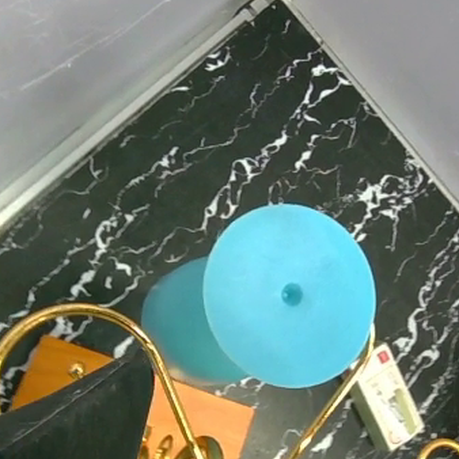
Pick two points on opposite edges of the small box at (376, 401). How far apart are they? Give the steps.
True size ≈ 5.8 cm
Opposite edges: (359, 409), (406, 388)
Size in pixels = √((406 − 359)² + (409 − 388)²) = 51 px
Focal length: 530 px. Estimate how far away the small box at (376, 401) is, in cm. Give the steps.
Distance from the camera = focal length × true size / size in pixels = 530 × 5.8 / 51 = 60.3 cm
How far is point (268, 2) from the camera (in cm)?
61.8
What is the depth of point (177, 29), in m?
0.522
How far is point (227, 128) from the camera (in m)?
0.579
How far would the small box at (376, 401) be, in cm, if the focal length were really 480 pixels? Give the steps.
Distance from the camera = focal length × true size / size in pixels = 480 × 5.8 / 51 = 54.6 cm
